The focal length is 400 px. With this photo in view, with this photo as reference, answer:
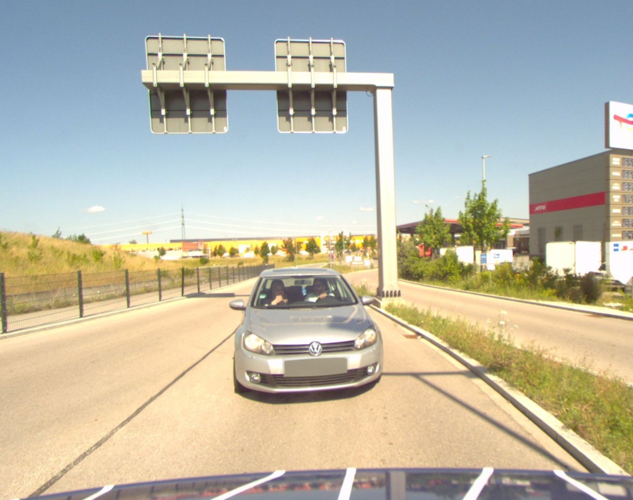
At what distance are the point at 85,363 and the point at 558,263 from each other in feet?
69.6

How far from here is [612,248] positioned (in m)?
11.4

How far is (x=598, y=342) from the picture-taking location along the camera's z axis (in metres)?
7.37

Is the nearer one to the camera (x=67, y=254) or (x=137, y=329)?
(x=137, y=329)

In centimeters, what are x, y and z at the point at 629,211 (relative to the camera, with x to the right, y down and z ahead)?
(978, -120, 1177)

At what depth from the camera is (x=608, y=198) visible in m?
11.5

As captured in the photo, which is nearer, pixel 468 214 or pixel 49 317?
pixel 49 317

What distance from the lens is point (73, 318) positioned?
45.6ft

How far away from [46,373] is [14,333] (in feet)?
18.0

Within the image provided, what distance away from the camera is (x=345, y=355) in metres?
4.26

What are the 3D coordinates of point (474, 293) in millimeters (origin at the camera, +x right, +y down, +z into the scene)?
(7046, 1929, 17221)

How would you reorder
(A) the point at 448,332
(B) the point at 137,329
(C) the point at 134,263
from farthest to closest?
(C) the point at 134,263 → (B) the point at 137,329 → (A) the point at 448,332

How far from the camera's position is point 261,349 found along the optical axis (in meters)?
4.29

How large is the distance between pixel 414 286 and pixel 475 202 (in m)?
5.82

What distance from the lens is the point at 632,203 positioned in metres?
11.9

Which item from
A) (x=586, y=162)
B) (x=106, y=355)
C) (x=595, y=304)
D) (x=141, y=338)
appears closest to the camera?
(x=106, y=355)

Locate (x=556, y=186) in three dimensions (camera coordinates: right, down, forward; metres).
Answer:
(22.13, -5.77, 35.36)

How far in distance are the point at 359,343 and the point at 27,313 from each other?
16.1m

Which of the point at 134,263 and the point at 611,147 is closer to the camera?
the point at 611,147

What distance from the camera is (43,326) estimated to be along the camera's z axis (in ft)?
40.3

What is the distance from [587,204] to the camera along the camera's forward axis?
31.7m

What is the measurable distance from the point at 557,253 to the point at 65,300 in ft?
77.5

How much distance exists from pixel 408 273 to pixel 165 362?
87.1 feet
